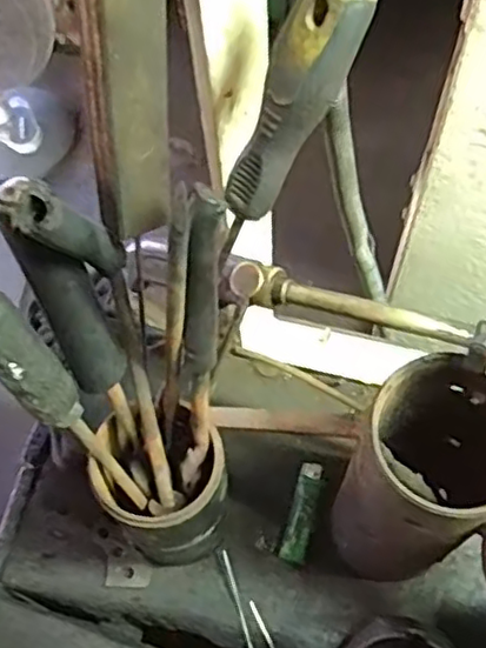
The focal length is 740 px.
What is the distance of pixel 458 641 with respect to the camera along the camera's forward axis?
54.5cm

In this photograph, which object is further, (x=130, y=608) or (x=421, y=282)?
(x=421, y=282)

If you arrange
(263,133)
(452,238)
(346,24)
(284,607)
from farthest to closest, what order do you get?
(452,238) → (284,607) → (263,133) → (346,24)

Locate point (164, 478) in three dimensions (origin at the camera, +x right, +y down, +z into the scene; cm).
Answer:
(-4.8, 9.4, 44.5)

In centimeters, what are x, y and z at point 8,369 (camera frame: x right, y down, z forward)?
(-11.4, 2.3, 36.0)

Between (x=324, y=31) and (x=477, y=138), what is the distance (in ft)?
1.116

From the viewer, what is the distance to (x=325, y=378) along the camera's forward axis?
0.632 metres

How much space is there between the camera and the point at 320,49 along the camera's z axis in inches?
11.49

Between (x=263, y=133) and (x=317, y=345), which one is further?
(x=317, y=345)

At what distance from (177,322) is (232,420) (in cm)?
13.8

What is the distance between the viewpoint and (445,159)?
0.619m

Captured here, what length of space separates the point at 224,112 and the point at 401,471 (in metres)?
0.228

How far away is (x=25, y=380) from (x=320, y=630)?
0.317 meters

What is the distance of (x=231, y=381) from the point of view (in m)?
0.639

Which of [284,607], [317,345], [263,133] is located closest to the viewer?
[263,133]

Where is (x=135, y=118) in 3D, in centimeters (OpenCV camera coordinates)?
(-4.3, -8.2, 30.5)

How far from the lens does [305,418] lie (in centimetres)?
45.6

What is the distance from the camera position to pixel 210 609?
1.842 feet

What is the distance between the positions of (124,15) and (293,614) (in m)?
0.441

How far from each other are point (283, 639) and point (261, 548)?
0.070 m

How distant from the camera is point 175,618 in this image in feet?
1.851

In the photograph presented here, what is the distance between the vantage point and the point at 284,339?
0.628 m
